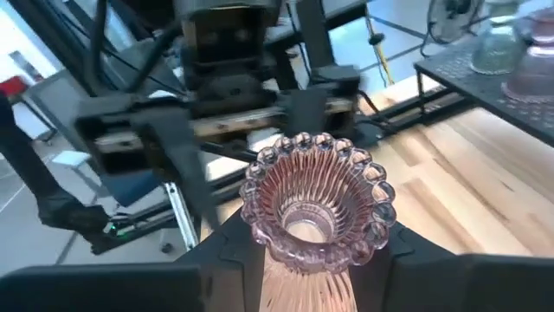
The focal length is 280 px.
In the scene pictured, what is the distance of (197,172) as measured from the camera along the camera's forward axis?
149 mm

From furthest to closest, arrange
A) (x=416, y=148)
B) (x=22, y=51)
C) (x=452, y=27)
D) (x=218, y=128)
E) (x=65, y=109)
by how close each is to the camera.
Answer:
(x=22, y=51)
(x=452, y=27)
(x=65, y=109)
(x=416, y=148)
(x=218, y=128)

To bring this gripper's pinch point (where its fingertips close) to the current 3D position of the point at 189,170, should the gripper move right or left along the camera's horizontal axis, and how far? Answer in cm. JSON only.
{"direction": "left", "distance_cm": 5.6}

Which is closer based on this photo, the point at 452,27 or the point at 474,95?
the point at 474,95

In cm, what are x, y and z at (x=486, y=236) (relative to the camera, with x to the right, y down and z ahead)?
(28.3, 10.5, 37.0)

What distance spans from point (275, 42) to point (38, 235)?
112.28 inches

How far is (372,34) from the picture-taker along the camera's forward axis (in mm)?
1125

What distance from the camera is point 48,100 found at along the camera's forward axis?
5.094 feet

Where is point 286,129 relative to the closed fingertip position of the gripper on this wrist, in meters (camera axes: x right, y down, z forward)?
(-0.003, -0.036, 0.068)

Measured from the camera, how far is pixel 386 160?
21.25 inches

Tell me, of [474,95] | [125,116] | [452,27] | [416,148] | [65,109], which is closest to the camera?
[125,116]

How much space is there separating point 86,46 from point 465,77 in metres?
0.58

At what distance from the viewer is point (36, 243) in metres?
2.42

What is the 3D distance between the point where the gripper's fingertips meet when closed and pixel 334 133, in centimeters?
12.9

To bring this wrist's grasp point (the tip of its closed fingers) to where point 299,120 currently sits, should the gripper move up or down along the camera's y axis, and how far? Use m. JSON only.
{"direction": "up", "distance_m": 0.041}

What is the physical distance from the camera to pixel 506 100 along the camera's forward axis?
0.35 m

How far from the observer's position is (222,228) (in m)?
0.07

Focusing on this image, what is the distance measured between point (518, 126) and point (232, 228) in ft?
1.29

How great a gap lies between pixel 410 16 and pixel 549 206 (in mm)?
3446

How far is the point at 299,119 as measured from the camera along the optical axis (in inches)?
6.85

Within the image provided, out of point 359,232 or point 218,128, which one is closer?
point 359,232

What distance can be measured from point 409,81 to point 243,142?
64.0 cm

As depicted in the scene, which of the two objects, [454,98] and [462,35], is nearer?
[454,98]

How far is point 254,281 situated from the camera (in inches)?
2.81

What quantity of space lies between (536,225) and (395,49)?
2.74 meters

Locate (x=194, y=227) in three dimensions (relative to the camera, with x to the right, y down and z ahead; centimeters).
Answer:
(-16.9, 14.8, 59.2)

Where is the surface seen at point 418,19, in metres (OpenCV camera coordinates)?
(1.558, -1.489, 3.010)
